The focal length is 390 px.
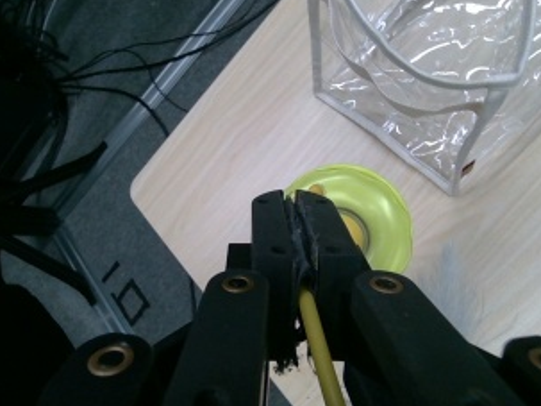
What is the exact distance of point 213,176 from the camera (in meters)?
0.533

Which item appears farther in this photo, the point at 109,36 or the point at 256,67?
the point at 109,36

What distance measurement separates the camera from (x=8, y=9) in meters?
1.812

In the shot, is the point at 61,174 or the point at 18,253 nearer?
the point at 18,253

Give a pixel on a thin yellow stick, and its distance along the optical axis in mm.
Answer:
(316,344), 76 mm

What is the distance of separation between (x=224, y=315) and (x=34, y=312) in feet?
5.093

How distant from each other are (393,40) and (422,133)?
0.120 metres

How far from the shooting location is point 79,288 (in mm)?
1411

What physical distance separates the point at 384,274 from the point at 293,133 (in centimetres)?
43.0

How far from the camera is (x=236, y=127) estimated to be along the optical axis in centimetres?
52.7

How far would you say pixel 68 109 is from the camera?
158.8cm

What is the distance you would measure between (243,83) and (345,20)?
0.230 m

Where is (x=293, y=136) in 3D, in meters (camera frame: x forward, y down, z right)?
(0.495, -0.084, 0.029)

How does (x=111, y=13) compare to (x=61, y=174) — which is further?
(x=111, y=13)

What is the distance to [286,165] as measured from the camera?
1.624 feet

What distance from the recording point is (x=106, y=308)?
4.599 feet

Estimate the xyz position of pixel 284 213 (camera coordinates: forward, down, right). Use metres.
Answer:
(0.117, 0.003, 0.004)

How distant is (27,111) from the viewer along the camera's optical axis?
59.04 inches
